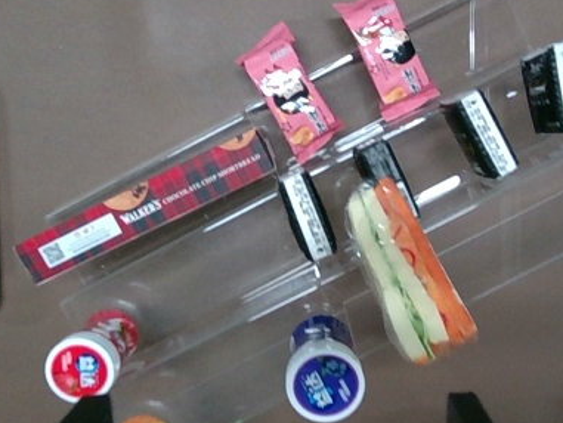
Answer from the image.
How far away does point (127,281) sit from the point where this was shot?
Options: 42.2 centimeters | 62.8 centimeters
62.8 centimeters
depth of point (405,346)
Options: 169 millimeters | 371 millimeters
371 millimeters
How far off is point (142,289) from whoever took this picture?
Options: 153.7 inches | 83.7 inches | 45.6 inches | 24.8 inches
24.8 inches
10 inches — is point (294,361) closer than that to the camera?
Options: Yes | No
No
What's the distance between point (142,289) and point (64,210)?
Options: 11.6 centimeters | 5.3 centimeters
11.6 centimeters
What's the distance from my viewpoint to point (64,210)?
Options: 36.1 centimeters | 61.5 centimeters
61.5 centimeters
